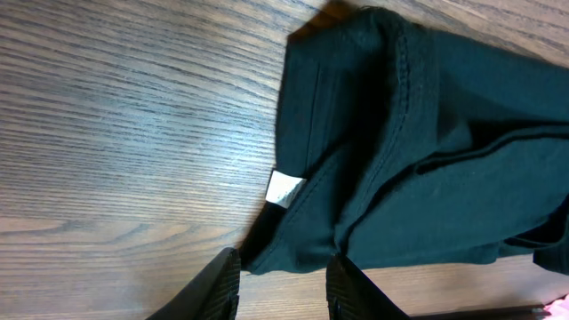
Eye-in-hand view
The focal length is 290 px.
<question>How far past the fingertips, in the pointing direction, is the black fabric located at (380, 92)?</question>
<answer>6.7 cm</answer>
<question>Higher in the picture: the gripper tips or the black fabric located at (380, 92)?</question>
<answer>The black fabric located at (380, 92)</answer>
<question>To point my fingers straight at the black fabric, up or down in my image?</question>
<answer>Up</answer>
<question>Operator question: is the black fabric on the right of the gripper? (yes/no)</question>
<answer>Yes</answer>
